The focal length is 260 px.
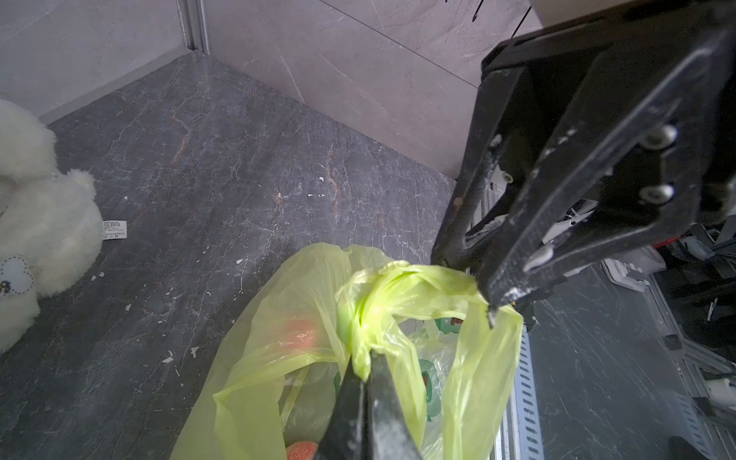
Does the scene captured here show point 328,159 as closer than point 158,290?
No

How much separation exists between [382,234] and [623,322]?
58.4 cm

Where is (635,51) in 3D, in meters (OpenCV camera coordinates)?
(0.068, -0.040, 0.065)

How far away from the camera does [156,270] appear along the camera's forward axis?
325 millimetres

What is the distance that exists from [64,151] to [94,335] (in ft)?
0.869

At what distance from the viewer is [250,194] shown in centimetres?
42.8

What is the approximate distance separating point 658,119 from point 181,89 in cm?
65.3

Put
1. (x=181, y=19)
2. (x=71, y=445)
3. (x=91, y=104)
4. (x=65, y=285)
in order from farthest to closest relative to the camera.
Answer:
(x=181, y=19) > (x=91, y=104) > (x=65, y=285) > (x=71, y=445)

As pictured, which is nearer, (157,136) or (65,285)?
(65,285)

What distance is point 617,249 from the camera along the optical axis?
0.085 meters

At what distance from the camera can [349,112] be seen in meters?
0.653

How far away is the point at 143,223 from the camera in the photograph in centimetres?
34.8

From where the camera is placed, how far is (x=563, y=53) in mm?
83

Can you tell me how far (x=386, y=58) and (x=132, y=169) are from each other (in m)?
0.493

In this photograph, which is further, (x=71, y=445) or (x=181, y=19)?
(x=181, y=19)

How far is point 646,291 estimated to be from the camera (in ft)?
2.190

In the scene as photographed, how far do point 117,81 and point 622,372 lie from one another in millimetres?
1064

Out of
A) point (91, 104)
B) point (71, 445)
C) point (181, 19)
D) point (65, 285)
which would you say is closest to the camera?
point (71, 445)

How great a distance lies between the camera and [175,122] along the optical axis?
0.455 metres

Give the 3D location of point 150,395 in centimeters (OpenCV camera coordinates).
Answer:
(-22.3, 16.8, 26.4)

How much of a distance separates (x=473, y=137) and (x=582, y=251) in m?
0.055

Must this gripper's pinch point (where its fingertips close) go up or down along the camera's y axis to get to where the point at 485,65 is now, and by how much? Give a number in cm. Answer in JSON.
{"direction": "up", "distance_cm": 11.5}

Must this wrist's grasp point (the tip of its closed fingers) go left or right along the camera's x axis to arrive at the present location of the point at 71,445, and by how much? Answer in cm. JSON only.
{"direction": "left", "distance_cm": 26.5}

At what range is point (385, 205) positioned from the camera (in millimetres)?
521

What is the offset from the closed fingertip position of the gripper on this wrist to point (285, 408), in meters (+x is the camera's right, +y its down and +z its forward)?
(-0.093, 0.150, 0.197)

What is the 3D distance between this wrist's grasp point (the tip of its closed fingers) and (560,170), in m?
0.086

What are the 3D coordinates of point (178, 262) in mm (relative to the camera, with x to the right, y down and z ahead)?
(-247, 53, 338)
